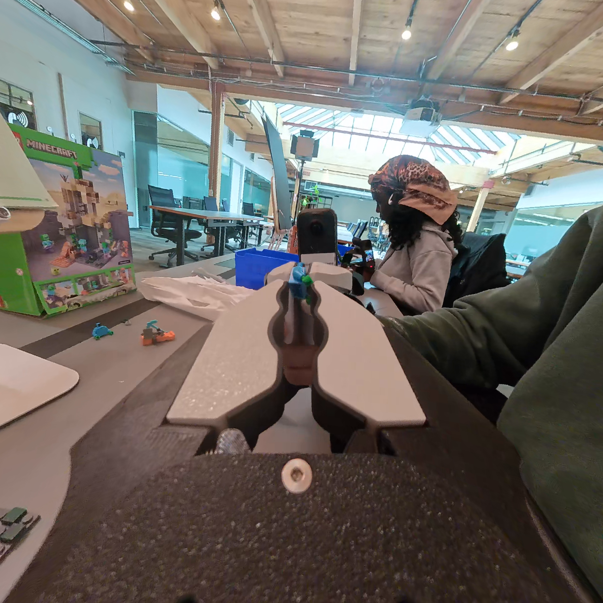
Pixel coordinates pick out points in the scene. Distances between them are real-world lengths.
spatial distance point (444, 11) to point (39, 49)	5.25m
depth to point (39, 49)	3.48m
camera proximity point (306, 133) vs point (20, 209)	point (20, 209)
